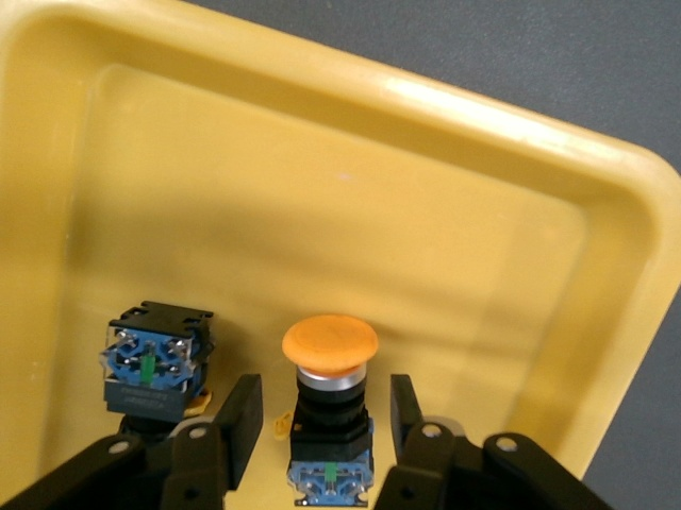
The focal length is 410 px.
viewer distance to the yellow tray = 0.17 m
object width the yellow-orange button = 0.04 m
measured distance the yellow tray seen at (199, 158) to the yellow-orange button seen at (325, 344) = 0.09 m
